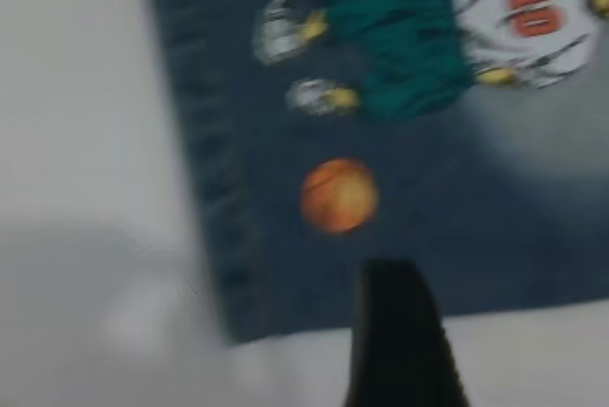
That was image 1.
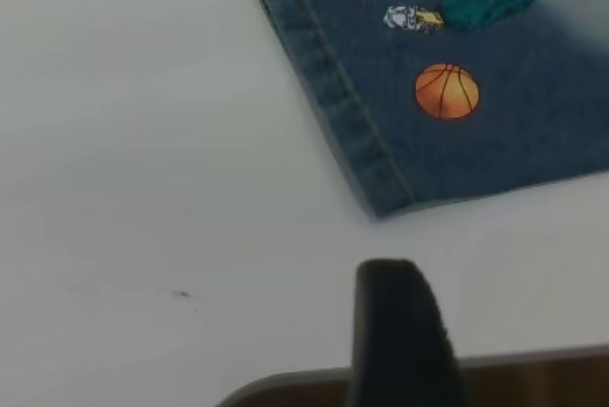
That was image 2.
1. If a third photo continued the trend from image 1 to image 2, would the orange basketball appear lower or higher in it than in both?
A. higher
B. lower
A
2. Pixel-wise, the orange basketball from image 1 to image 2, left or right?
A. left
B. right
B
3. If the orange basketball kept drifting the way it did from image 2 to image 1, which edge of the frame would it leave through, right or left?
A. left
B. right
A
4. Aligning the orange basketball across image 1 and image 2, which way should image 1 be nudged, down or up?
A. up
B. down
A
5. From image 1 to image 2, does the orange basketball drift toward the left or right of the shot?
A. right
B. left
A
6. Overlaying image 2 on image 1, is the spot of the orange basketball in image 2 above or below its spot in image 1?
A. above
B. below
A
